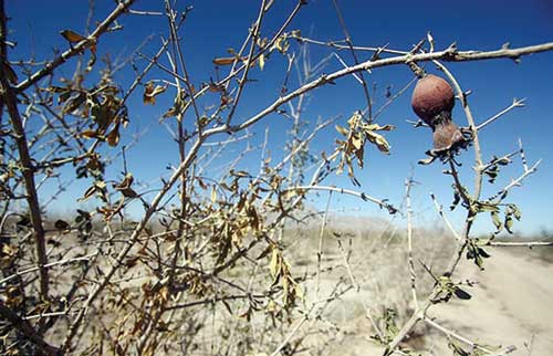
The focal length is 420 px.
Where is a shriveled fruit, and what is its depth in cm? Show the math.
Pixel: (437, 110)
Endpoints: (425, 75), (450, 147)
Size in the image = sqrt((450 - 425)^2 + (147 - 75)^2) = 76 px
Real size ≈ 5.2 cm
Depth = focal length * real size / size in the image = 420 * 5.2 / 76 = 28.7 cm
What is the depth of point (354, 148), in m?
0.307
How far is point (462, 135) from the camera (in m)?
0.287
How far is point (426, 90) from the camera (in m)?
0.282
